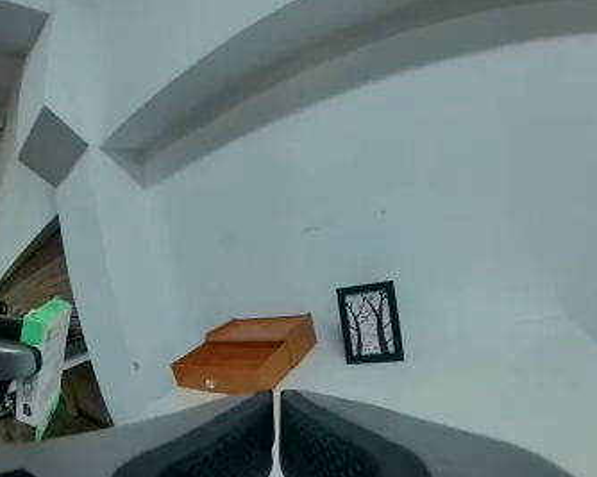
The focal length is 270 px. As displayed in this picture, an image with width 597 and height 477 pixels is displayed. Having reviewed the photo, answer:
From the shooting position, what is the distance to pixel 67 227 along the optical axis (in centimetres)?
96.0

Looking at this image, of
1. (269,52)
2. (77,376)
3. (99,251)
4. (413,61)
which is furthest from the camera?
(77,376)

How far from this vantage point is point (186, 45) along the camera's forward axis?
0.629 meters

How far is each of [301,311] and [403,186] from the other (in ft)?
1.389

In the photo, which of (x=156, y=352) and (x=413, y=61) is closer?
(x=413, y=61)

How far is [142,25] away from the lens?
70.7 cm

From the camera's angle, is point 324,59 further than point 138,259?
No

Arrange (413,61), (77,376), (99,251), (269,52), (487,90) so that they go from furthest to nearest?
(77,376)
(99,251)
(269,52)
(413,61)
(487,90)

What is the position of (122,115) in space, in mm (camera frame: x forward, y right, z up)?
(761, -580, 424)

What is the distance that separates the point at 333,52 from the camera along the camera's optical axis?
0.653m

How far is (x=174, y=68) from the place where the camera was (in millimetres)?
653

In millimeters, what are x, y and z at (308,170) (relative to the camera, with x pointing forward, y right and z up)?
(706, 27, 179)

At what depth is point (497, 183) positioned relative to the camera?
1.746 ft

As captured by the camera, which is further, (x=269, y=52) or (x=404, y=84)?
(x=269, y=52)

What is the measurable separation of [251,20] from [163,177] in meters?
0.626

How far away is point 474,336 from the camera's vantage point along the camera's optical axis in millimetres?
564

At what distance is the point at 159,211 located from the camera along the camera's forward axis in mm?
952

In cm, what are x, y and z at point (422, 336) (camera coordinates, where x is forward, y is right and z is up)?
(61.4, 30.7, -23.7)

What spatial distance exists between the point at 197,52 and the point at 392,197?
2.054 feet

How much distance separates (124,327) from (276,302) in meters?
0.554

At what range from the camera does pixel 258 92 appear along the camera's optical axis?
0.748 m

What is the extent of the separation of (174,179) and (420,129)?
2.618 ft

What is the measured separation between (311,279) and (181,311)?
552 mm
